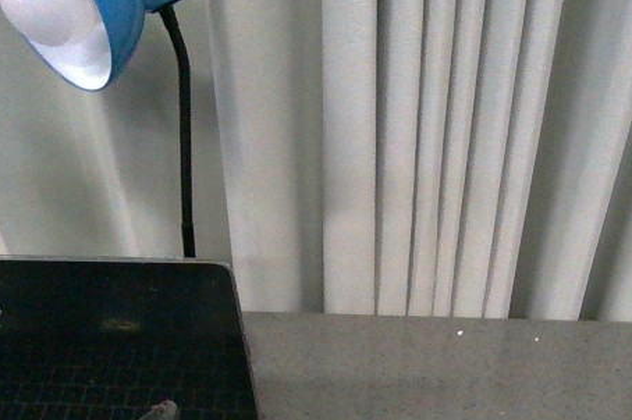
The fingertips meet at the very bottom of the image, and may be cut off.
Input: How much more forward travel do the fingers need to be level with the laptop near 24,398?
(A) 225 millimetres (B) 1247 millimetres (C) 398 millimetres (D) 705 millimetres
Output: A
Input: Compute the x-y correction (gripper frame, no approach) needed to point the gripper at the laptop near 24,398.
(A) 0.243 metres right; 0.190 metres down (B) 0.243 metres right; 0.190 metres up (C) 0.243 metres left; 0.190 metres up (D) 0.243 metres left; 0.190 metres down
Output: D
